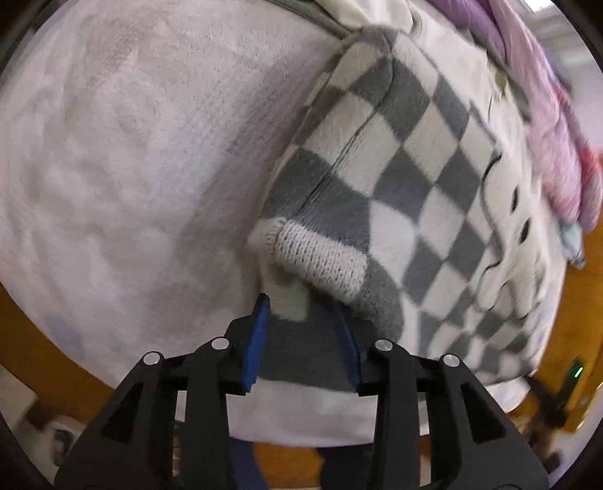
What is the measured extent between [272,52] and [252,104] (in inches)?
2.34

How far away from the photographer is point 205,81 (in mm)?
139

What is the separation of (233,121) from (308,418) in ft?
0.905

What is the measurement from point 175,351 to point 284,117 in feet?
0.658

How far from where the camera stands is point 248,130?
0.503 ft

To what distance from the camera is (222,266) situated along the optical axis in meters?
0.156

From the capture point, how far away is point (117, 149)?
0.126m

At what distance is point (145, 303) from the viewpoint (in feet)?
0.459

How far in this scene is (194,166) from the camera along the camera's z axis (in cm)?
14.6

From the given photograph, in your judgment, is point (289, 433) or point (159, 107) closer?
point (159, 107)

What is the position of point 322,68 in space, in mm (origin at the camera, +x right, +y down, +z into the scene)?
(18, -150, 159)

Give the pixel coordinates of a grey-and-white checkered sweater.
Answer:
(406, 158)

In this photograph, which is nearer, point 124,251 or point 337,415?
point 124,251

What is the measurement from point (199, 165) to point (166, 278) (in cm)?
8.5

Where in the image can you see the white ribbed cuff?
(320, 260)

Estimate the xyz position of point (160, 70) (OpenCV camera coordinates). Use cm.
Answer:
(-11.9, -14.4, 12.6)

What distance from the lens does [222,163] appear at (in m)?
0.151

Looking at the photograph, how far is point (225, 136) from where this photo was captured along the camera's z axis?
150 millimetres
